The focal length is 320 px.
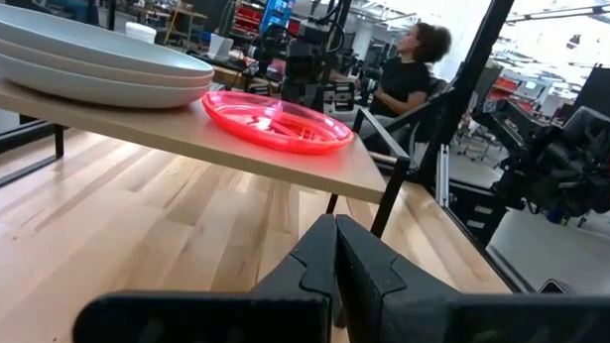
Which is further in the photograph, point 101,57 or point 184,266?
point 184,266

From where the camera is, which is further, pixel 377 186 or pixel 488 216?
pixel 488 216

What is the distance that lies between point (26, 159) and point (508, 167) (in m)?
0.980

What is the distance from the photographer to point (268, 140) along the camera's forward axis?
27.3 centimetres

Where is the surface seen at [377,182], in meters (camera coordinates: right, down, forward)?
(0.062, 0.010, 0.274)

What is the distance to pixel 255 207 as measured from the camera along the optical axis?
1.568 ft

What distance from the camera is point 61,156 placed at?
0.456 metres

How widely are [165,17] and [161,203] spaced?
5.386m

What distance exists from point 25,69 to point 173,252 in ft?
0.669

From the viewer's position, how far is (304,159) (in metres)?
0.279

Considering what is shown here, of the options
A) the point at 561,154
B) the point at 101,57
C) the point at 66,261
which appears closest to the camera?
the point at 101,57

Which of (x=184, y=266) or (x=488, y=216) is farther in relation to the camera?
(x=488, y=216)

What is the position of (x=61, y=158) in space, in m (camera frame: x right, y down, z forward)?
(-0.346, -0.019, 0.455)

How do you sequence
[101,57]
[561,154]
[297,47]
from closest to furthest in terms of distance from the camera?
[101,57] → [297,47] → [561,154]

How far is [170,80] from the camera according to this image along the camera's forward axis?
10.88 inches

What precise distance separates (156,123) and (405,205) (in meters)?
0.507

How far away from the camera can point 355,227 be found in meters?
0.091

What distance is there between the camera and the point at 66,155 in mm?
465

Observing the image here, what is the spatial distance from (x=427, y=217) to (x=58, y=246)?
564mm

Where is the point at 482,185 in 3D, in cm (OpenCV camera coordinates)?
(47.7, 3.9, 85.2)

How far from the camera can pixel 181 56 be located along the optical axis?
391mm

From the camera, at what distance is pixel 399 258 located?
0.235ft

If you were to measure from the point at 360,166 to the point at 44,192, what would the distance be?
1.199 feet
